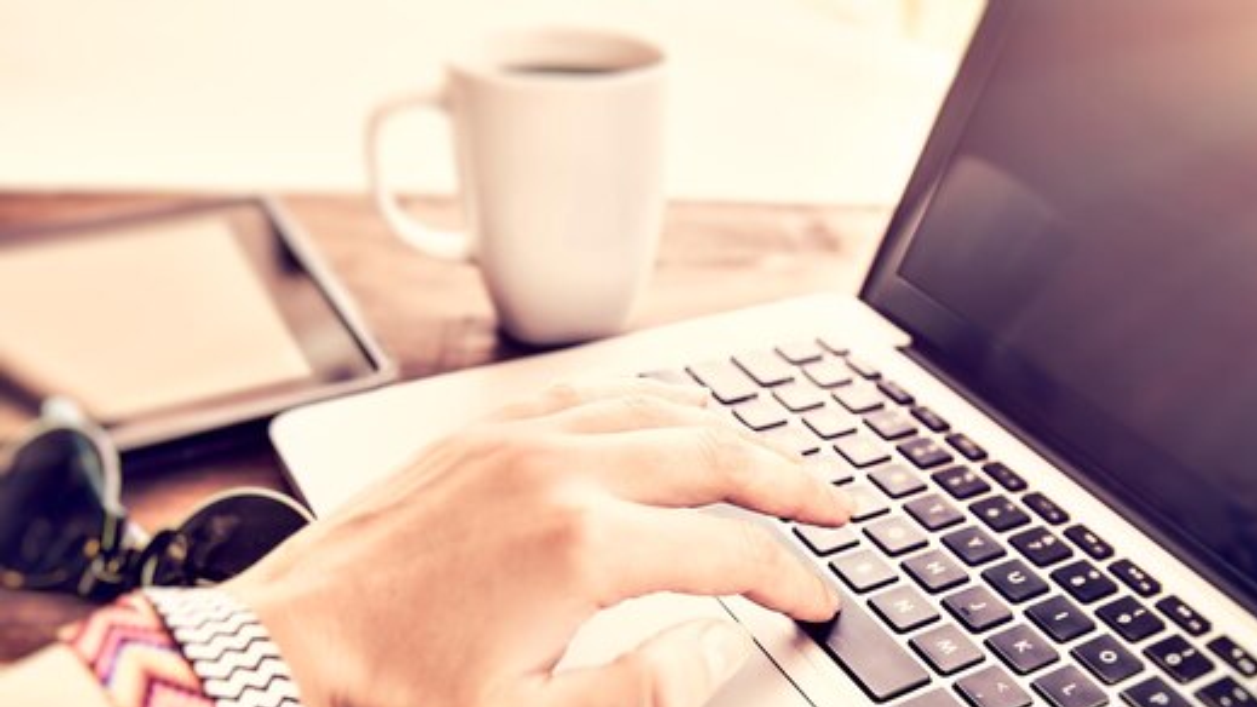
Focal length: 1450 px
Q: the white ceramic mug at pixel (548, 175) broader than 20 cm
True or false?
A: false
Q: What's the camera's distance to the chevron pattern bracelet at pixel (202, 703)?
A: The chevron pattern bracelet at pixel (202, 703) sits about 33.2 cm away.
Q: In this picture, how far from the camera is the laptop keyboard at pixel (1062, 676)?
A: 36.4 cm.
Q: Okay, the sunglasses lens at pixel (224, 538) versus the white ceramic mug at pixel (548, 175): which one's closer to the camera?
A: The closer one is the sunglasses lens.
